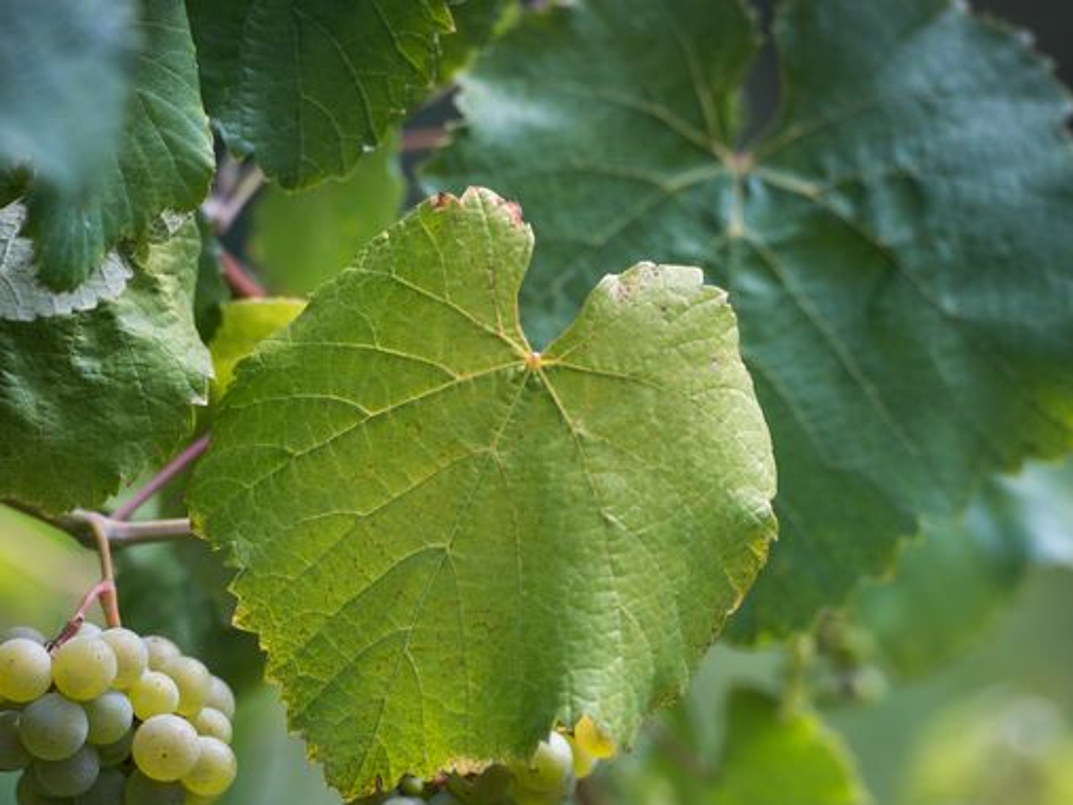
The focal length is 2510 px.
In camera coordinates, the grape bunch at 104,772 has a depth of 55.9 cm.
The range from the camera to pixel 341,554 is 54.2 cm.
The 3D distance between pixel 902,203 and the dark green leaf at 30,366 comes to 25.9 cm.
The dark green leaf at 30,366 is at a depth of 55.5 cm.
When pixel 341,339 and pixel 902,203 are compared by camera distance, the farther is pixel 902,203.
As far as I can tell, the large green leaf at 482,497 is 54.2 cm from the camera.
In the real scene, the grape bunch at 104,772 and pixel 341,339 are separated by 11.0 cm, point to point.
